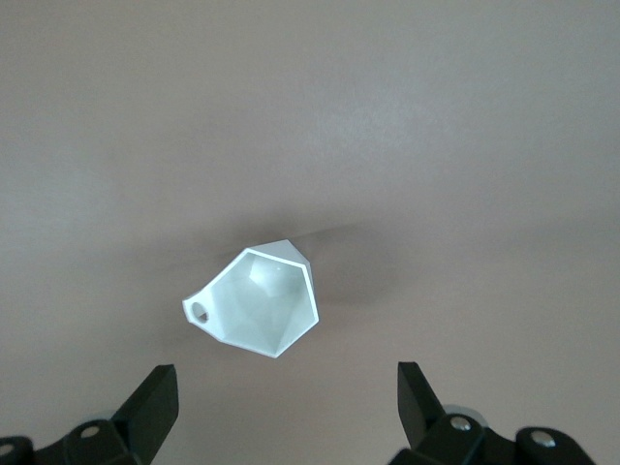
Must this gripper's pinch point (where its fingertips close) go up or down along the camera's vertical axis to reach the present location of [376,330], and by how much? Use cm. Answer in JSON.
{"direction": "down", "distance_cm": 3.8}

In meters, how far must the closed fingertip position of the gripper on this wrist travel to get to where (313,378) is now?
0.24

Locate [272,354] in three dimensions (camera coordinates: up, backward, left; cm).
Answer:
(-9.4, -29.2, 3.1)

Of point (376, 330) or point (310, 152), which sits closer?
point (310, 152)

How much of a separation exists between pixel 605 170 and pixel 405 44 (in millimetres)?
216

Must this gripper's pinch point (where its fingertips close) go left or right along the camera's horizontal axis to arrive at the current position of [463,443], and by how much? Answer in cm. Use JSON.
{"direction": "right", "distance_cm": 5.0}

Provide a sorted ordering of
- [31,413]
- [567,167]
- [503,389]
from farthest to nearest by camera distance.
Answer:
[31,413] → [503,389] → [567,167]

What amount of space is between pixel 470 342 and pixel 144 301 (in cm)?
33.4

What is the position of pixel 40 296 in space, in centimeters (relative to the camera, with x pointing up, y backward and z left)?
(-6.6, -38.8, 28.5)

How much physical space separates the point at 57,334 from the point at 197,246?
185 millimetres

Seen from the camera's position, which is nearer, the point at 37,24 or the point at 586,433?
the point at 37,24

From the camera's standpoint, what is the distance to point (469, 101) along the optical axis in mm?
335

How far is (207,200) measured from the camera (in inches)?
14.28

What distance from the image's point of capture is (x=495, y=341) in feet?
1.23

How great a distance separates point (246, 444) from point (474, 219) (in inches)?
13.25

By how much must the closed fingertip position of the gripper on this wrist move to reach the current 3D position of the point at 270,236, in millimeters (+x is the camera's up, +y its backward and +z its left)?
(57, -203, 30)

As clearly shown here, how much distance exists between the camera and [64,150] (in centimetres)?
36.0

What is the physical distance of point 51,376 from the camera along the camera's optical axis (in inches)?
15.88

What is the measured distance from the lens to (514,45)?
0.33 meters

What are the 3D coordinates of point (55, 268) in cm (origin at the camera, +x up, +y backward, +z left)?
(-3.6, -38.2, 26.4)

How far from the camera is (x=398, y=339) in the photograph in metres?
0.38

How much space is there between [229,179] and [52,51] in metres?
0.20

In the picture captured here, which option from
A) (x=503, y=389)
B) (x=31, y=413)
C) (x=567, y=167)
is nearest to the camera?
(x=567, y=167)

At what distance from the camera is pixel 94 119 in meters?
0.35

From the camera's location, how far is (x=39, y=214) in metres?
0.37

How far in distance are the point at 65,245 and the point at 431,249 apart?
366 mm
